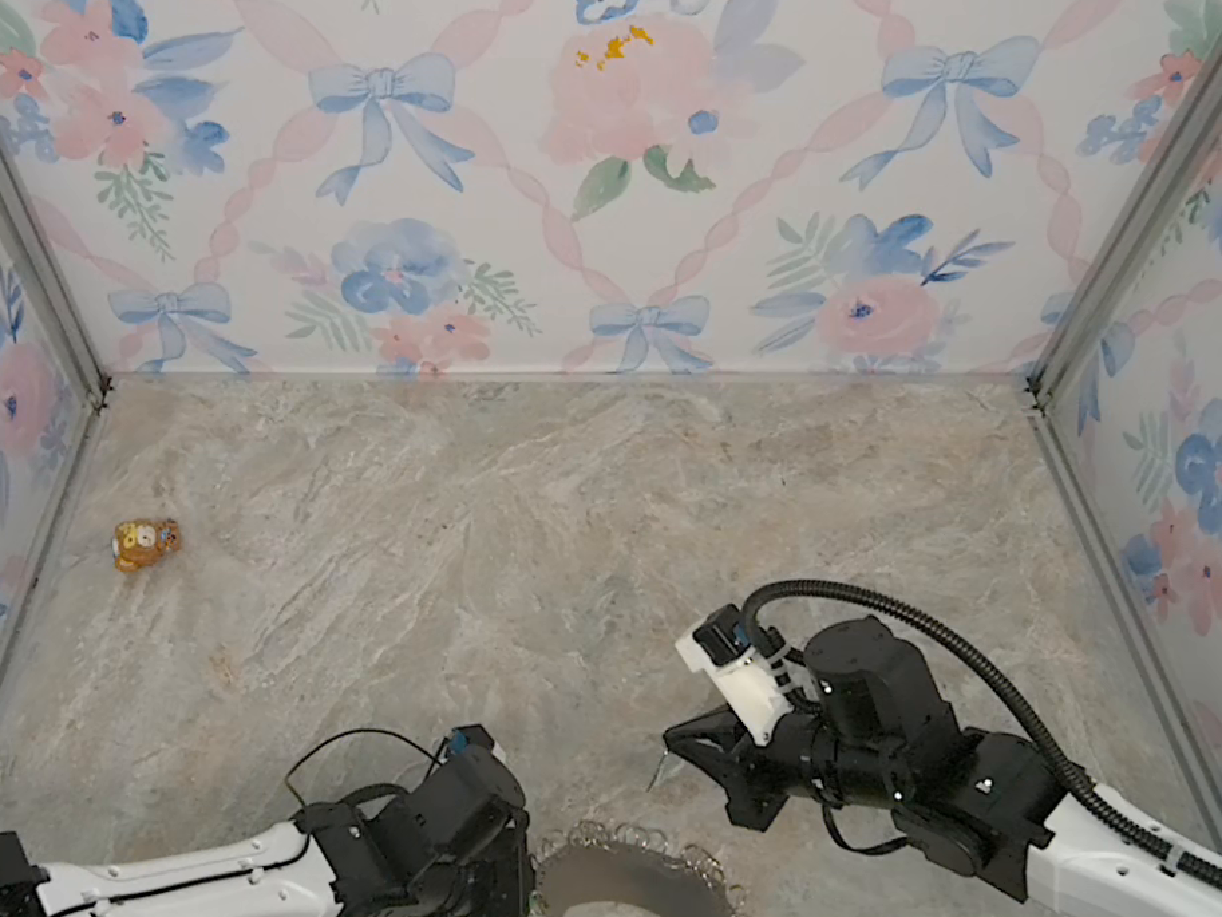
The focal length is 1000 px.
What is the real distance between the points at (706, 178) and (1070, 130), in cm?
36.5
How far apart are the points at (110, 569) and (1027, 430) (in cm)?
106.9
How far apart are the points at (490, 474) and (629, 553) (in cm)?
18.7
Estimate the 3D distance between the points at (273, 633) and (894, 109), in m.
0.815
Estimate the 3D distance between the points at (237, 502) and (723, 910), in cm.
65.4
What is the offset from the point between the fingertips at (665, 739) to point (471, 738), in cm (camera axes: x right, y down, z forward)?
-15.3, 0.6, 2.7
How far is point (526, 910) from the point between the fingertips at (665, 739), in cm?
16.6
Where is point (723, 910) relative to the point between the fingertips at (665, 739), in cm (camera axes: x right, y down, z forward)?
5.7, 15.8, 5.6
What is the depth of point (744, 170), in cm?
105.6
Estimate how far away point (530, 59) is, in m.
0.958
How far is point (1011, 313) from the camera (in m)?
1.197
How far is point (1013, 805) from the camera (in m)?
0.565
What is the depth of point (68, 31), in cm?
92.9
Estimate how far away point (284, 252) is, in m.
1.125
